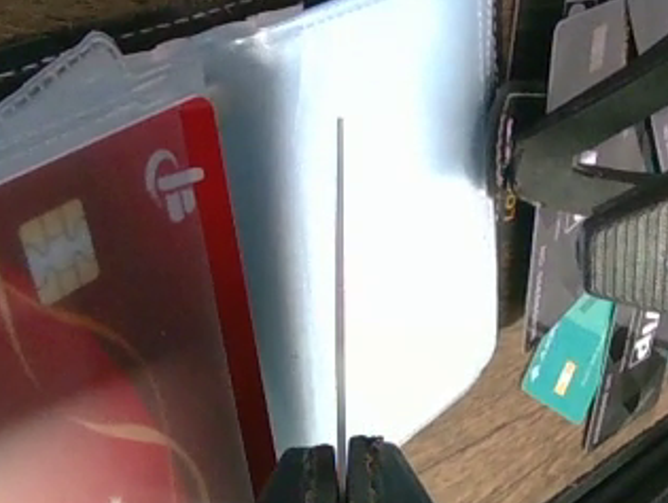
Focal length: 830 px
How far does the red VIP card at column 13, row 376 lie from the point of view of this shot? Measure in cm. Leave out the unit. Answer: 9.7
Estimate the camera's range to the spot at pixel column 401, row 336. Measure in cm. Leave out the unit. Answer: 16.5
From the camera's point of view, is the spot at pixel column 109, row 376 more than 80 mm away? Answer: Yep
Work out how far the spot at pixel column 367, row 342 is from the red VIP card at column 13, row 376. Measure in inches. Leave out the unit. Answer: 2.9
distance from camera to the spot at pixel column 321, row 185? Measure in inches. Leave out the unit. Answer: 5.3
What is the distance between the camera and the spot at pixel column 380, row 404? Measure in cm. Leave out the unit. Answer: 16.7
